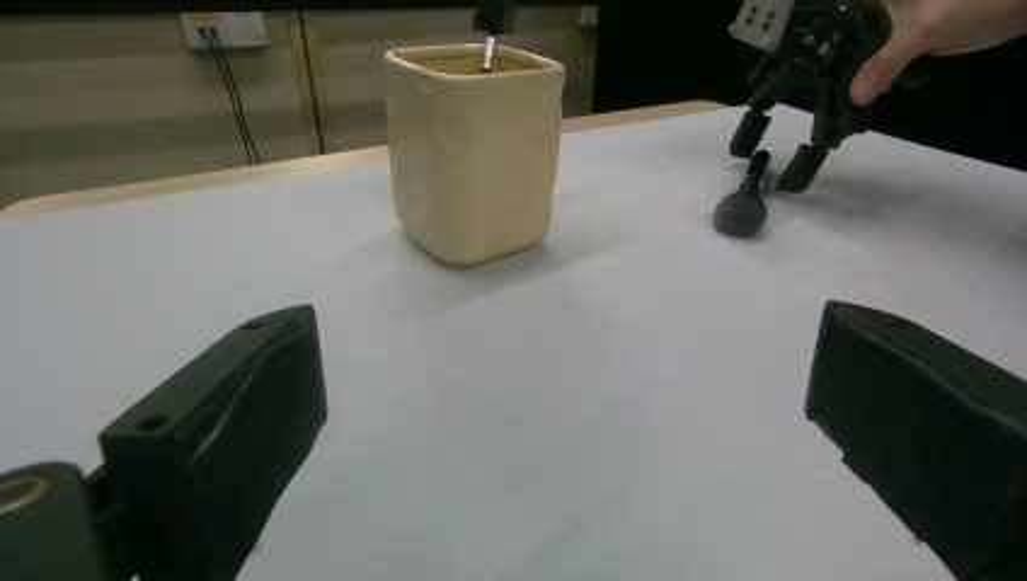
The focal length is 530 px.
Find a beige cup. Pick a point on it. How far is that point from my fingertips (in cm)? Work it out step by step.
Where the fingertips would meet: at (559, 325), depth ~ 11.4 cm
Beige cup: at (475, 151), depth ~ 26.6 cm
Ahead = object depth - fingertip depth = 26.6 - 11.4 = 15.2 cm
Right of the fingertips ~ -2.9 cm
Down from the fingertips ~ -7.8 cm
Distance = sqrt(ahead**2 + right**2 + down**2) = sqrt(15.2**2 + (-2.9)**2 + (-7.8)**2) = 17.3 cm
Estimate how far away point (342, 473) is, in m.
0.192
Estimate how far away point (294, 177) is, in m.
0.413
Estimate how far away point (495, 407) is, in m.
0.222
